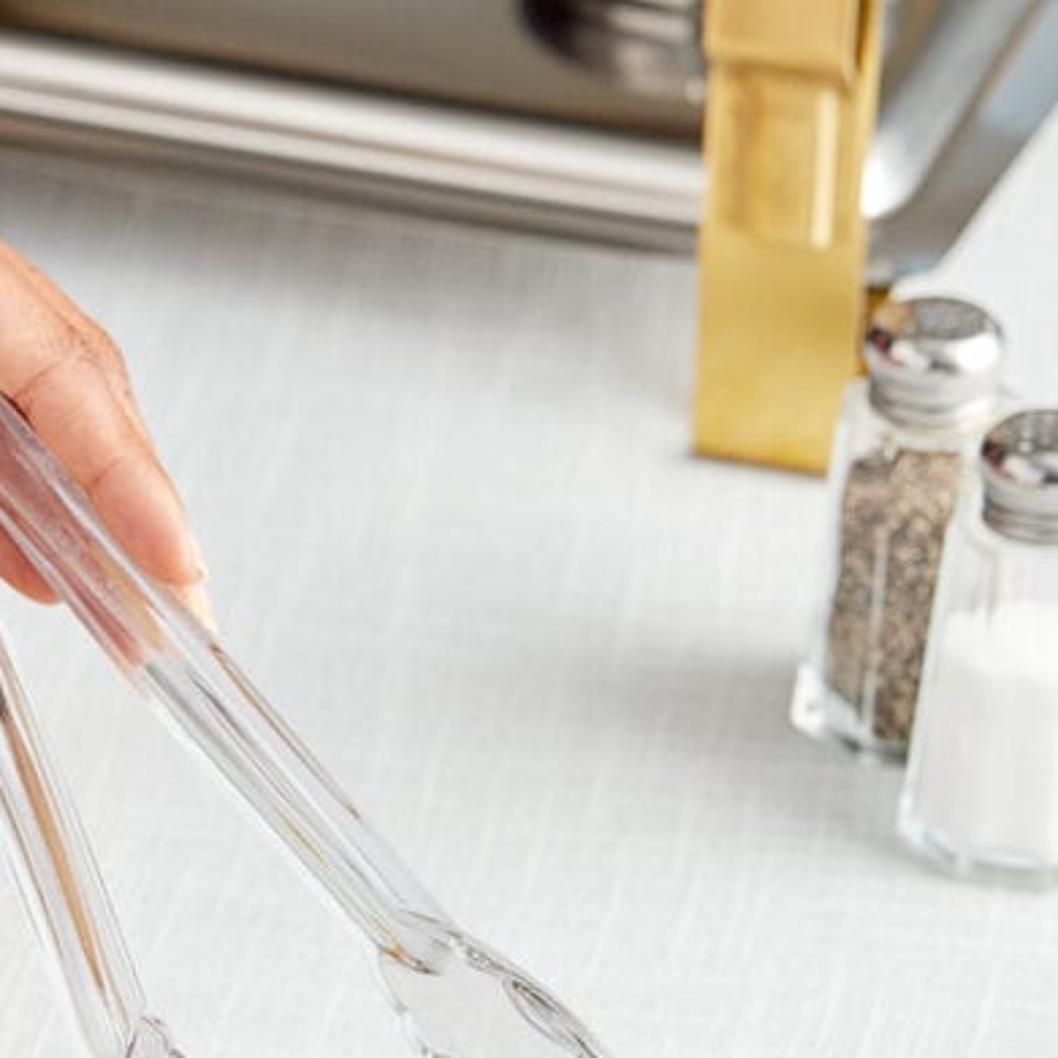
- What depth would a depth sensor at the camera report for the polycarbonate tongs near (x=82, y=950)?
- Depth: 87.5 cm.
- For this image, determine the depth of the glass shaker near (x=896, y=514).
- The depth is 110.8 cm.
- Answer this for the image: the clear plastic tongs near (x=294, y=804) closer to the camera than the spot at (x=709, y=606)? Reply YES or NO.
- YES
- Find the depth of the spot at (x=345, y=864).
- Roughly 88.8 cm from the viewpoint.
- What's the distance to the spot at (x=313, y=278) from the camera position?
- Around 134.0 cm.
